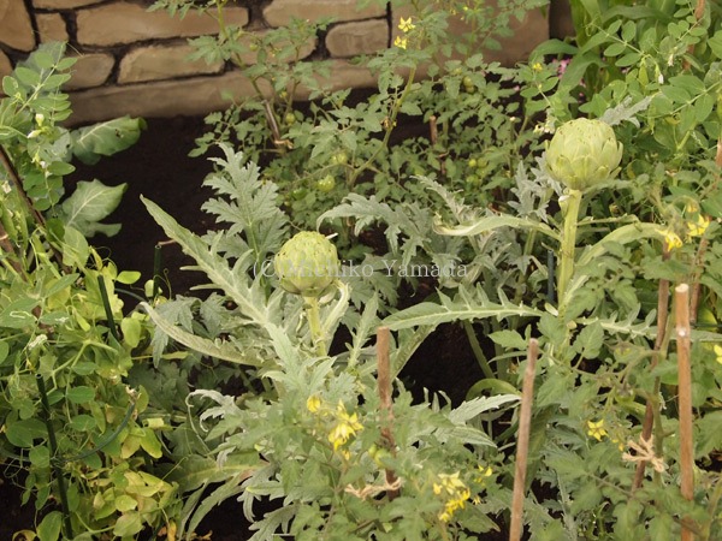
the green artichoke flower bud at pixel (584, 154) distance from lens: 182 cm
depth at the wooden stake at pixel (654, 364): 153 cm
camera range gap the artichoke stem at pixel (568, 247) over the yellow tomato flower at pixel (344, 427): 48 cm
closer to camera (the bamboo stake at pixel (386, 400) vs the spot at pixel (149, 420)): the bamboo stake at pixel (386, 400)
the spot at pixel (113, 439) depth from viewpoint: 194 cm
